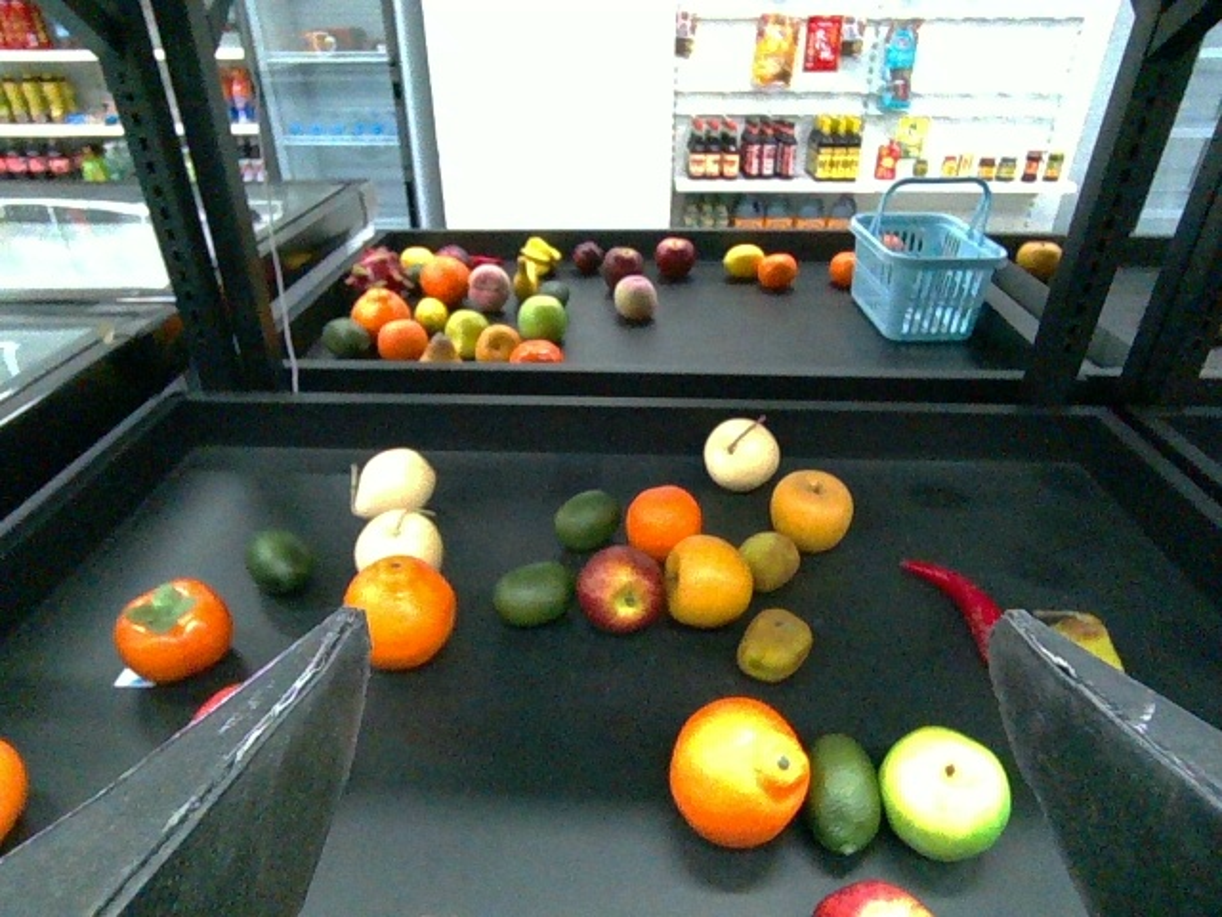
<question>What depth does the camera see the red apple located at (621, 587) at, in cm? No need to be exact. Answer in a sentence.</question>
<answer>The z-distance from the camera to the red apple located at (621, 587) is 70 cm.</answer>
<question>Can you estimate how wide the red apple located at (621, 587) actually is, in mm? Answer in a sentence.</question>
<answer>The red apple located at (621, 587) is approximately 80 mm in width.</answer>
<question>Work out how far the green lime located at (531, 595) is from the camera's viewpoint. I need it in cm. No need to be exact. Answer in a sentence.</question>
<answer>From the lens, the green lime located at (531, 595) is about 71 cm away.</answer>
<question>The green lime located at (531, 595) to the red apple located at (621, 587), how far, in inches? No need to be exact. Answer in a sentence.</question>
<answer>The segment joining the green lime located at (531, 595) and the red apple located at (621, 587) has a length of 3 in.</answer>
